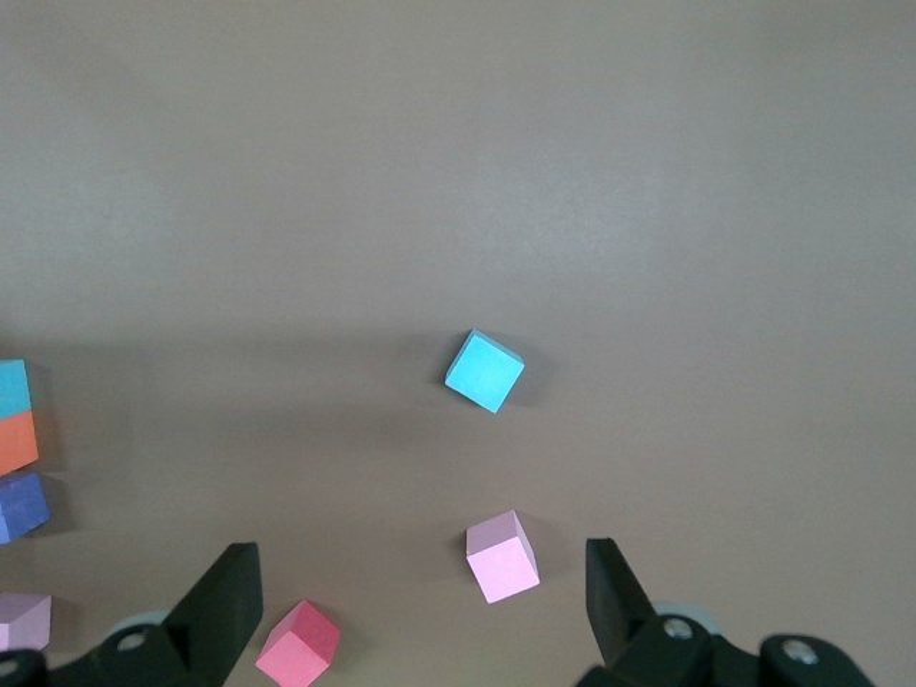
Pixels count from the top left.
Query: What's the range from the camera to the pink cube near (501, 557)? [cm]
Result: around 58.0 cm
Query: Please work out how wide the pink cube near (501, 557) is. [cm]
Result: around 6.6 cm
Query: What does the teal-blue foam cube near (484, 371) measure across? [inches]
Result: around 2.5 in
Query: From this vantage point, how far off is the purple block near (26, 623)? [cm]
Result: around 61.9 cm
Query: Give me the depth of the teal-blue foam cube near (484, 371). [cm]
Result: around 55.8 cm
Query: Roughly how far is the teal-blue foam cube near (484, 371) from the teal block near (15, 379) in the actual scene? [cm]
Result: around 51.6 cm
